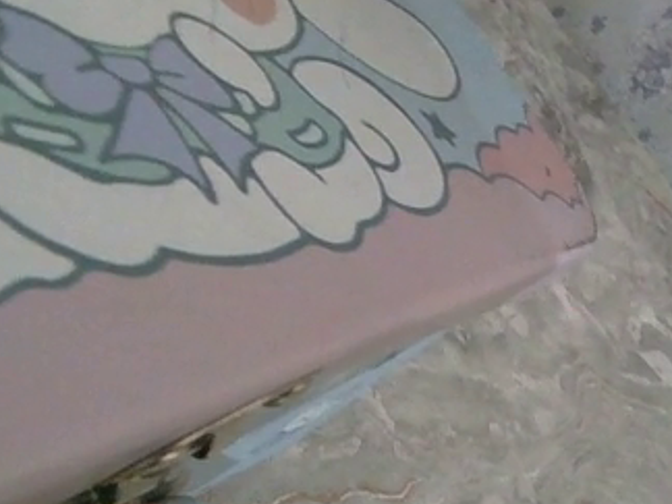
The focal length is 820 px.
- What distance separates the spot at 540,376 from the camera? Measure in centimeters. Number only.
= 24.9
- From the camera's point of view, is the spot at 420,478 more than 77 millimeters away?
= Yes
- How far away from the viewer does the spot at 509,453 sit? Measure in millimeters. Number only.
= 212
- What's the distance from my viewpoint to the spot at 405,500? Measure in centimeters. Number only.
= 17.3
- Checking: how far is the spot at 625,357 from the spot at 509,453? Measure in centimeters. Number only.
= 11.8
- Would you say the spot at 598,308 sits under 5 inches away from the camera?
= No
